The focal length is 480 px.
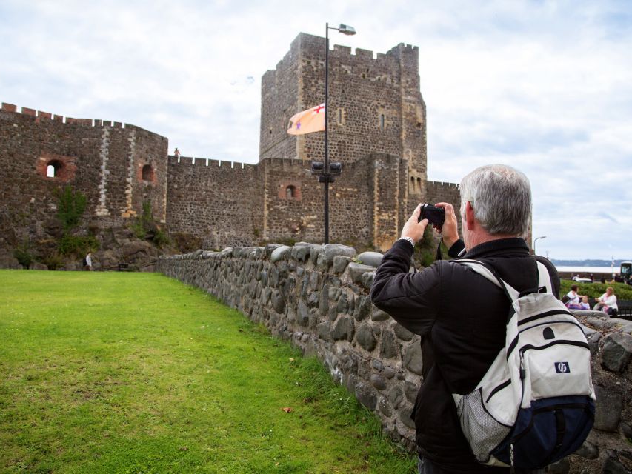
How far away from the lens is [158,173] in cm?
2523

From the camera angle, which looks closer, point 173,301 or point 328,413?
point 328,413

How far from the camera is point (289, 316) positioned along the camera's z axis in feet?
19.3

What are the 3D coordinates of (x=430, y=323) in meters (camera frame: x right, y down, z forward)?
(0.47, 0.35, 1.95)

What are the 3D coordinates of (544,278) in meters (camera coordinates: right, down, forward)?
(0.91, 0.17, 1.90)

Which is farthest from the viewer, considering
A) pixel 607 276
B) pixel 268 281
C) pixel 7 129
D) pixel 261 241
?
pixel 607 276

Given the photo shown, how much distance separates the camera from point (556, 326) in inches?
66.4

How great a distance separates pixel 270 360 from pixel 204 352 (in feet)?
2.63

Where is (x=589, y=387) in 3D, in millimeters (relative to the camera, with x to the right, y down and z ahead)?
(920, 507, 1605)

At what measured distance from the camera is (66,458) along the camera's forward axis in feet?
10.0

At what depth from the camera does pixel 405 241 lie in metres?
2.23

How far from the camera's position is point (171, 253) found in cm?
2466

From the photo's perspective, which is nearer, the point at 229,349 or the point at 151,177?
the point at 229,349

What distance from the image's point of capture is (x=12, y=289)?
407 inches

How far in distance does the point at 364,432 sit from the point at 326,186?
12452 mm

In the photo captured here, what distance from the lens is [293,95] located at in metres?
31.8

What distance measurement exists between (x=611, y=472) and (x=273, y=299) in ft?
15.0

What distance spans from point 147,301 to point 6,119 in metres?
17.2

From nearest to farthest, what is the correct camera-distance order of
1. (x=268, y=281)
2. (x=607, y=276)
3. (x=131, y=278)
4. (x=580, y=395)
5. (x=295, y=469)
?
(x=580, y=395) → (x=295, y=469) → (x=268, y=281) → (x=131, y=278) → (x=607, y=276)

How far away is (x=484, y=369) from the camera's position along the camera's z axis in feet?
5.98

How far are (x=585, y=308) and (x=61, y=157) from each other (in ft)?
72.8

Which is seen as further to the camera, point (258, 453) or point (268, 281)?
point (268, 281)

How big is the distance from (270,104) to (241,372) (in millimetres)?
32222
